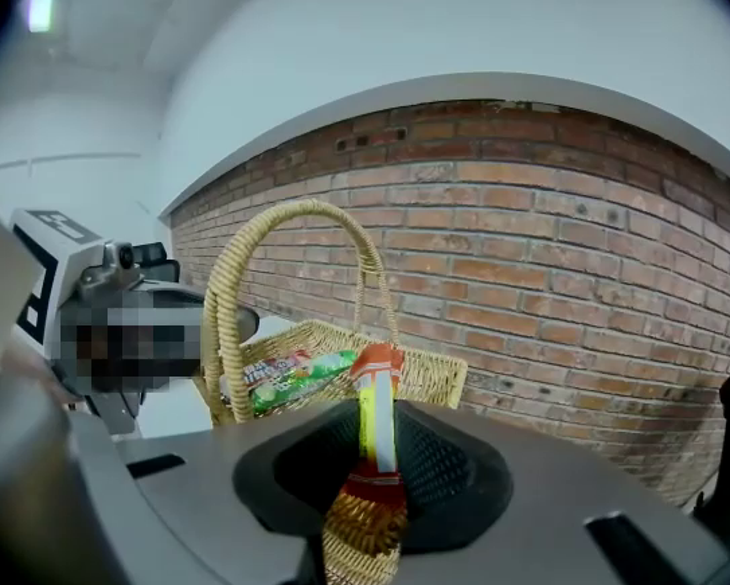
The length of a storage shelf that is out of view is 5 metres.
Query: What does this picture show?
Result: The picture shows a gripper holding a colourful packet near a woven basket containing other packets, with a brick wall behind.
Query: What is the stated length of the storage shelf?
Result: 5 metres
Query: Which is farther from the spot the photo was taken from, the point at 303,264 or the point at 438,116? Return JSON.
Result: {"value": "point at 303,264"}
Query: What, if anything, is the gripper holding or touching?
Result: A red, yellow and white packet
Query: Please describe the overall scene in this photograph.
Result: A gripper with dark, textured inner surfaces is holding a red, yellow and white packet in front of a woven basket with an arched handle. Inside the basket are brightly coloured packets, including a green one. A brick wall with a white surface above it stands in the background, and grey and white equipment is visible on the left.
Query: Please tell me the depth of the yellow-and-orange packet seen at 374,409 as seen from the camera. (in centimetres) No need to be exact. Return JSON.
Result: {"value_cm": 10}
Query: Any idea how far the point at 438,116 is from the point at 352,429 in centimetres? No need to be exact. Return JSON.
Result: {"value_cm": 65}
